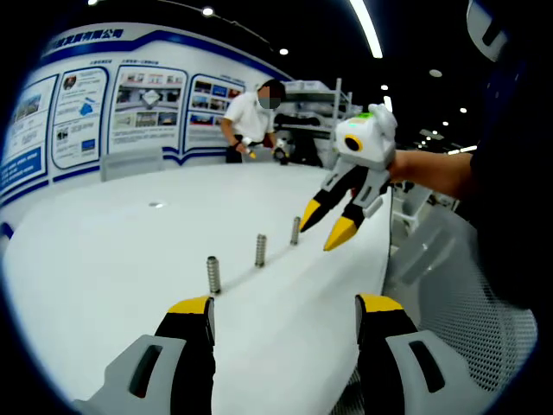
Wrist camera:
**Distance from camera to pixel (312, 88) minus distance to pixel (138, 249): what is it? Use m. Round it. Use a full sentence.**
The camera's distance to pixel (312, 88) is greater than its distance to pixel (138, 249) by 1.95 m.

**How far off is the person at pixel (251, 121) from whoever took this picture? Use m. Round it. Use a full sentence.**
Measured from the camera, the person at pixel (251, 121) is 1.44 m away.

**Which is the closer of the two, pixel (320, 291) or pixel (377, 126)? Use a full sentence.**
Of the two, pixel (320, 291) and pixel (377, 126), the one nearest the camera is pixel (377, 126).

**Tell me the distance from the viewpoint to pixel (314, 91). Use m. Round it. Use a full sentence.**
Measured from the camera, pixel (314, 91) is 2.07 m away.

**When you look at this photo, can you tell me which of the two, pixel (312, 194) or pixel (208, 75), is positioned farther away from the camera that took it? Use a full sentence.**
Ranking pixel (312, 194) and pixel (208, 75) by depth, the farther comes out as pixel (208, 75).

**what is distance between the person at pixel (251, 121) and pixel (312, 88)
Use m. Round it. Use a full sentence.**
The 3D distance between the person at pixel (251, 121) and pixel (312, 88) comes to 1.47 m.

